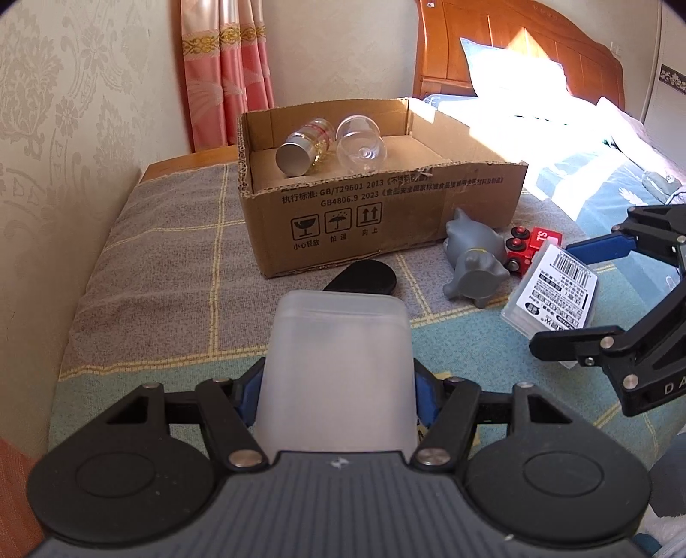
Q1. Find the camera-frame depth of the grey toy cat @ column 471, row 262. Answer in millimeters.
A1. around 208 mm

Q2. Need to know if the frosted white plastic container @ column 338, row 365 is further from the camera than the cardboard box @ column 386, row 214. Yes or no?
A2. no

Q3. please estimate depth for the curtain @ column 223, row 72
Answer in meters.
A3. around 0.672 m

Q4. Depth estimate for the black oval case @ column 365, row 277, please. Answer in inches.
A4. around 9.3 in

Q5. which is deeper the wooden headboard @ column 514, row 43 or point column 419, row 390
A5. the wooden headboard @ column 514, row 43

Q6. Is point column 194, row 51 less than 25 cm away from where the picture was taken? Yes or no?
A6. no

